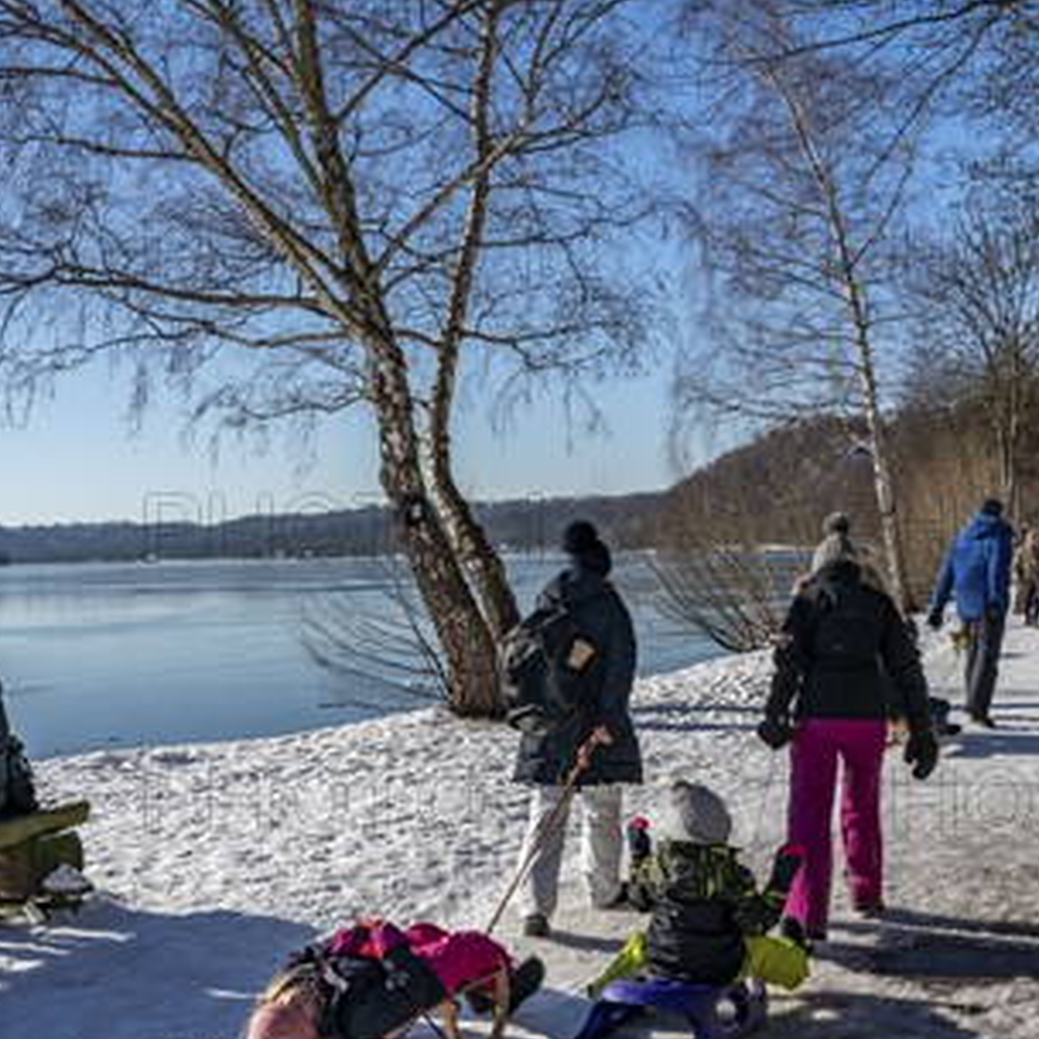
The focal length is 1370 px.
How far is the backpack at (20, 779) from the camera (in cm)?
694.1
